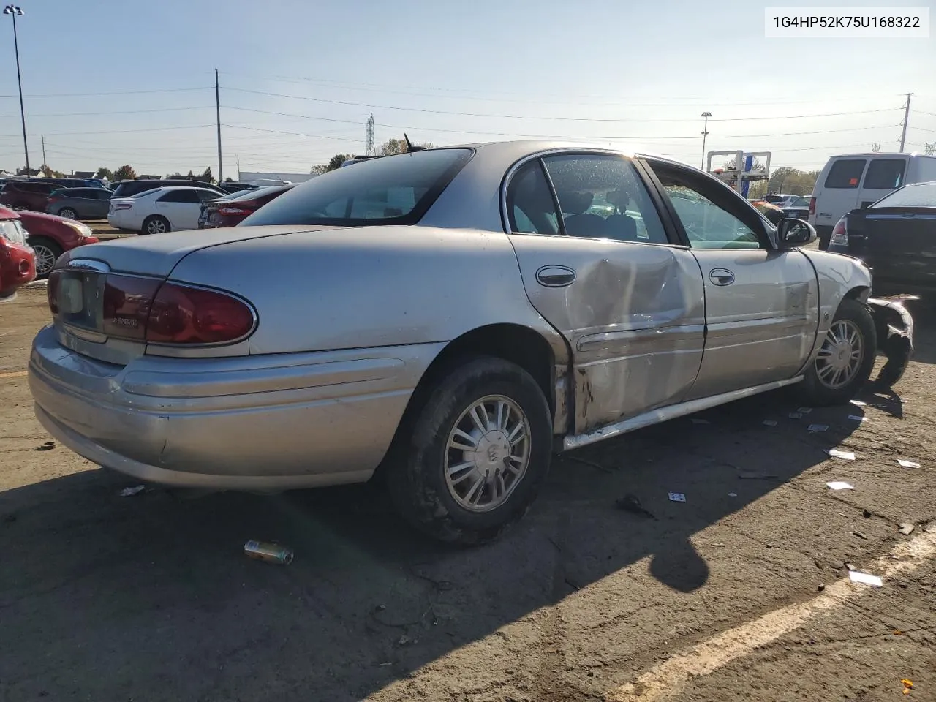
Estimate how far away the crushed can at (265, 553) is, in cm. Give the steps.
Edges: (243, 545), (293, 558)
True span ~ 19.7 cm
Span in pixels = sqrt((293 - 243)**2 + (558 - 545)**2) = 52 px
Focal length ~ 720 px
Distance = focal length * true span / span in pixels = 720 * 19.7 / 52 = 272.8 cm
